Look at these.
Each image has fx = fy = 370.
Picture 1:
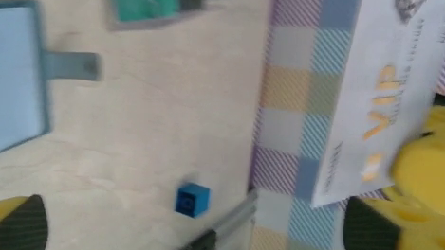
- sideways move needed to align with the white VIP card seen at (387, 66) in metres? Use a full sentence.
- The horizontal offset in the image from the tool tip to the white VIP card seen at (387, 66) is 0.063 meters to the right.
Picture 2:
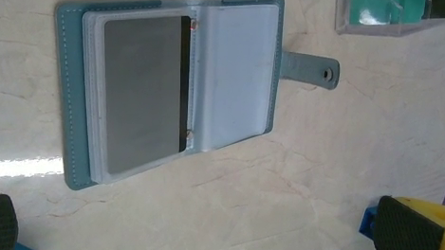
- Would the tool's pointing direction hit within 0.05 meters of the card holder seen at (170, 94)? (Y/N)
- Y
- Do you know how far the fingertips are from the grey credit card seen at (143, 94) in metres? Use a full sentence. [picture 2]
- The Euclidean distance from the gripper fingertips to the grey credit card seen at (143, 94) is 0.121 meters.
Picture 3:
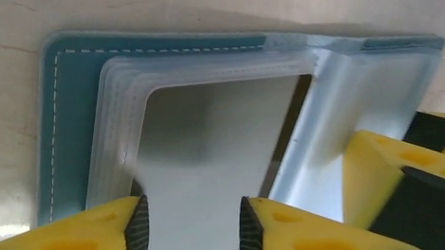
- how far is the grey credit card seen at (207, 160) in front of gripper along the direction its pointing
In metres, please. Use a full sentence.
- Ignoring sideways offset, the grey credit card seen at (207, 160) is ahead of the fingertips along the tool axis by 0.014 meters.
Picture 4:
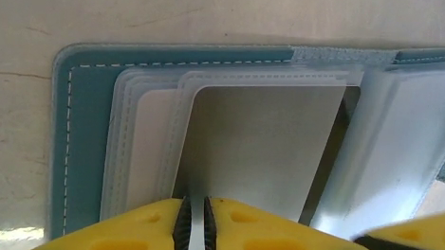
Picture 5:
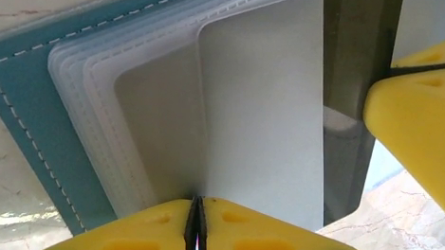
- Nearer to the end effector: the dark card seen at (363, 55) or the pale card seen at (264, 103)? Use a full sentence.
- From the fingertips, the nearer of the pale card seen at (264, 103) and the dark card seen at (363, 55) is the pale card.
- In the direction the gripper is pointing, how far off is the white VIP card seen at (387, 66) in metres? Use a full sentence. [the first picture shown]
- Counting only the direction the gripper points, the white VIP card seen at (387, 66) is ahead of the jaw tips by 0.042 meters.
